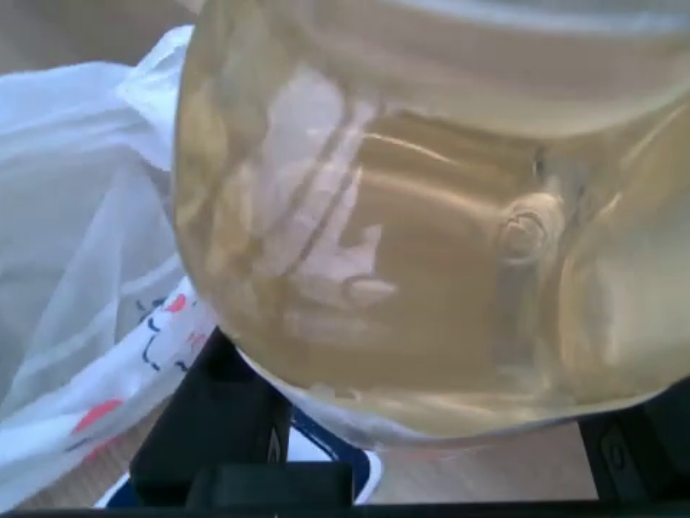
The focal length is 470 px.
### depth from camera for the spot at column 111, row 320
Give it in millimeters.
304 mm

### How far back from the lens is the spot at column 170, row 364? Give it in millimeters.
235 mm

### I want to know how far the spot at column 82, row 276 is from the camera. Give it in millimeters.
320 mm

